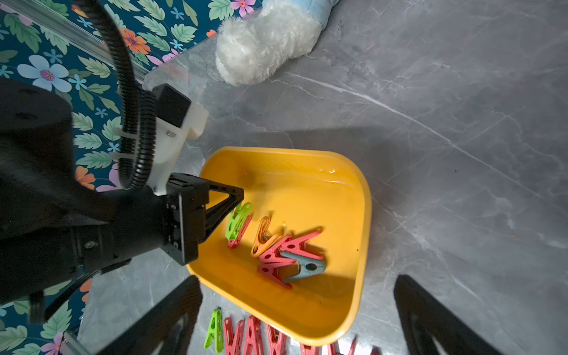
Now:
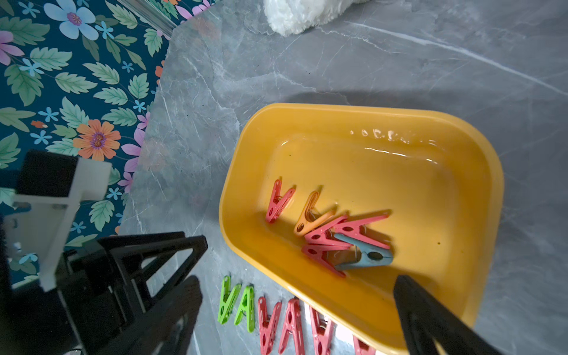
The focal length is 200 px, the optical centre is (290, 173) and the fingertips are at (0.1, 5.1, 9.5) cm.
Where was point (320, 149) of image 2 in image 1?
[269, 179]
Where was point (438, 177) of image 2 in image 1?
[351, 197]
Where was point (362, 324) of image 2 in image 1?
[302, 327]
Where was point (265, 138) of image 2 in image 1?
[223, 174]
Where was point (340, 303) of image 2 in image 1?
[285, 313]
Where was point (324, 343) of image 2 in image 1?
[278, 350]
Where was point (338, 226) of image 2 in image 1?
[284, 245]
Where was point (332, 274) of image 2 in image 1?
[280, 287]
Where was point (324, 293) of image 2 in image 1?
[272, 306]
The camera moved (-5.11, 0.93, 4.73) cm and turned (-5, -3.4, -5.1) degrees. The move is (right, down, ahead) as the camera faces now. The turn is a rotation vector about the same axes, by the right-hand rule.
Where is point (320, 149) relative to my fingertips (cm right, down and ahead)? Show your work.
Match in image 1: (269, 179)
Lens distortion: small
Corrected for the turn = (269, 179) rotated by (5, 3.4, 5.1) degrees = (281, 160)
Parallax in x = 281 - 320 = -39 px
Pixels from centre = 281 - 290 = -9 px
Depth = (focal length · move right - pixels from centre · move ahead) / parallax = (200 · (-5.11) - (-9) · 4.73) / (-39) = (-1022 - (-42.57)) / (-39) = -979.43 / (-39) = 25.1 cm
Right of the camera = (x - centre x) · depth / focal length = (320 - 290) · 25.1 / 200 = 3.8 cm
Down from the camera = (y - centre y) · depth / focal length = (149 - 173) · 25.1 / 200 = -3.0 cm
From the fingertips = (right, down, depth) - fingertips = (3.8, -3.0, 25.1) - (0.1, 5.1, 9.5) = (3.7, -8.1, 15.6) cm
If I closed now, would that point be between the fingertips? no
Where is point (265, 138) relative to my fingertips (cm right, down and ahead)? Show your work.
Match in image 1: (223, 174)
Lens distortion: small
Corrected for the turn = (223, 174) rotated by (5, 3.4, 5.1) degrees = (237, 151)
Parallax in x = 237 - 265 = -28 px
Pixels from centre = 237 - 290 = -53 px
Depth = (focal length · move right - pixels from centre · move ahead) / parallax = (200 · (-5.11) - (-53) · 4.73) / (-28) = (-1022 - (-250.69)) / (-28) = -771.31 / (-28) = 27.5 cm
Right of the camera ≈ -3.4 cm
Down from the camera ≈ -4.6 cm
From the fingertips = (right, down, depth) - fingertips = (-3.4, -4.6, 27.5) - (0.1, 5.1, 9.5) = (-3.5, -9.7, 18.0) cm
If I closed now, would that point be between the fingertips? no
